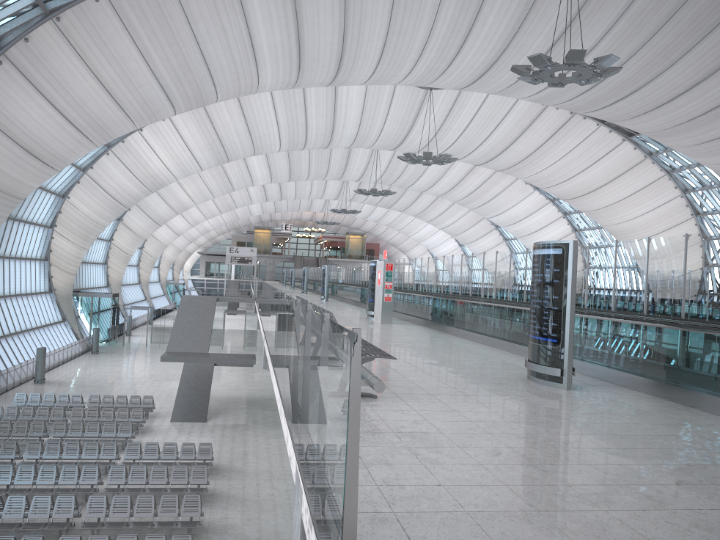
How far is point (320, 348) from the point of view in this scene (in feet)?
11.3

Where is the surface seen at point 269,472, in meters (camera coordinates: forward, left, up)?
(20.55, 2.86, -6.38)

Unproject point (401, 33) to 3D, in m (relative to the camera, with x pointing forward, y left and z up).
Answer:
(28.86, -1.84, 10.50)

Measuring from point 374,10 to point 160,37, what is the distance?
8801 mm

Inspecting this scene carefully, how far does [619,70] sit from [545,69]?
275cm

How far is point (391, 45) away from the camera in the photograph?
2972 centimetres

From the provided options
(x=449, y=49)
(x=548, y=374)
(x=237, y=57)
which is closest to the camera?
(x=548, y=374)

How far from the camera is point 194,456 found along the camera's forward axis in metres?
20.0

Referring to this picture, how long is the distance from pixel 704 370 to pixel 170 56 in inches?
982

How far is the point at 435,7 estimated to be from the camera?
27531 mm

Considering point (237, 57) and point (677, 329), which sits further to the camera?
point (237, 57)

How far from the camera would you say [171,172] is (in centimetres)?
4699

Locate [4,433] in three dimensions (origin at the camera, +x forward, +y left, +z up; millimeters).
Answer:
(21562, 11827, -5445)

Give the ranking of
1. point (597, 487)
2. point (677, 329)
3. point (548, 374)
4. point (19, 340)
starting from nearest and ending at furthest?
point (597, 487)
point (677, 329)
point (548, 374)
point (19, 340)

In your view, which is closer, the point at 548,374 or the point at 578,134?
the point at 548,374

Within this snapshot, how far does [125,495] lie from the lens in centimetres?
1528

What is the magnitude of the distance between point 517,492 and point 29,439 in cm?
2151

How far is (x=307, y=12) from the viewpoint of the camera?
26.8 metres

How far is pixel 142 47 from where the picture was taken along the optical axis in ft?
85.2

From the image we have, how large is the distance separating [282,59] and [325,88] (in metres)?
13.8

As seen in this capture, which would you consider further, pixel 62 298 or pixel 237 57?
pixel 62 298

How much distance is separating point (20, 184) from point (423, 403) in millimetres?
27858

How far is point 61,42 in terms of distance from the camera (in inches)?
963
